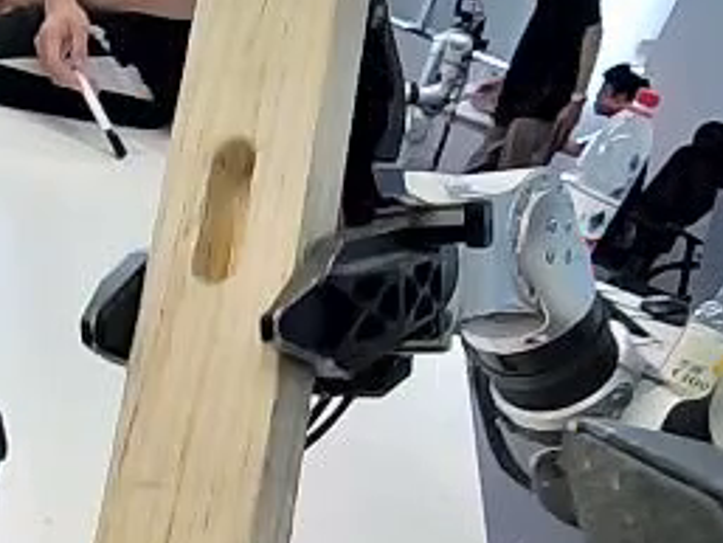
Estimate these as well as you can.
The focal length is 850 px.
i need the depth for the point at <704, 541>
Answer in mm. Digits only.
70
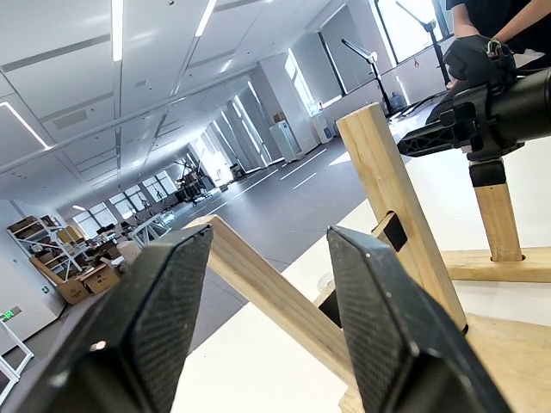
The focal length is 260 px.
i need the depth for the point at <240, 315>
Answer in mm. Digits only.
481
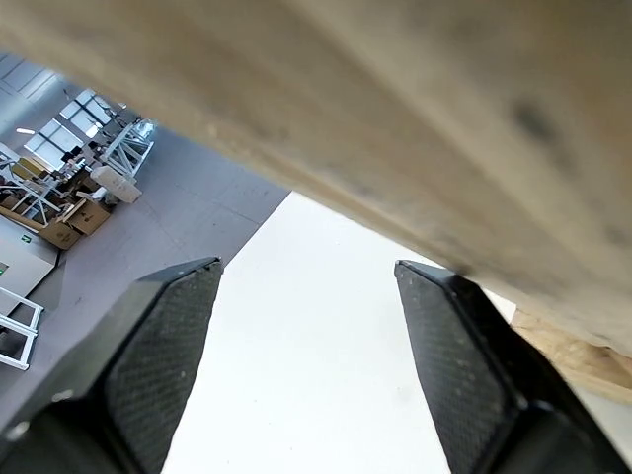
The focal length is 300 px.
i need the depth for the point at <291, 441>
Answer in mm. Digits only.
221
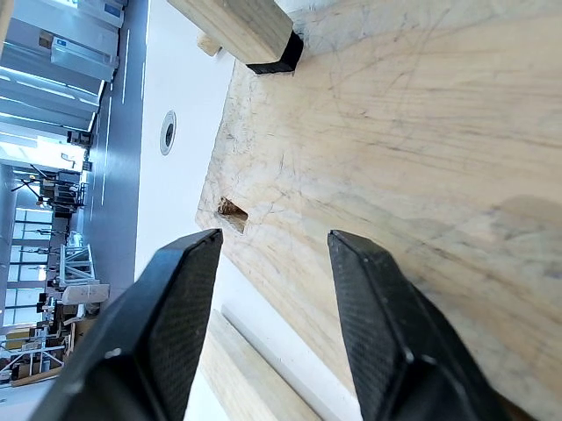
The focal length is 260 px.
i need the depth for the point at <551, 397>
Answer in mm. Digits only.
67
